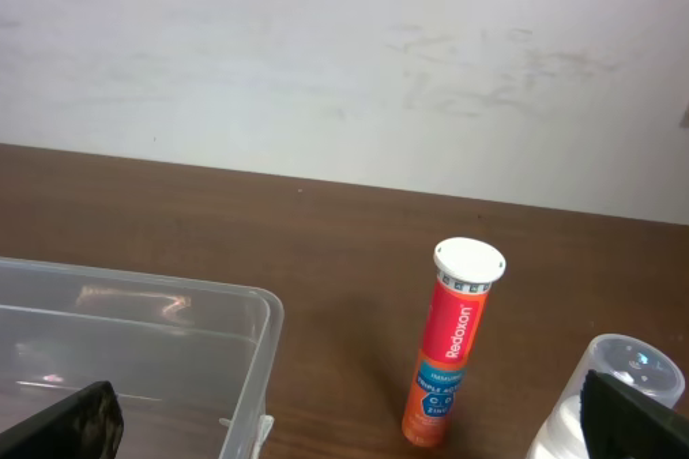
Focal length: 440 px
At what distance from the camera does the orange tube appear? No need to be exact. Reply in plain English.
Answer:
Roughly 0.23 meters from the viewpoint.
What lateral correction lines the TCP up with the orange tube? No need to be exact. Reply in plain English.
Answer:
Maybe 0.06 meters to the right.
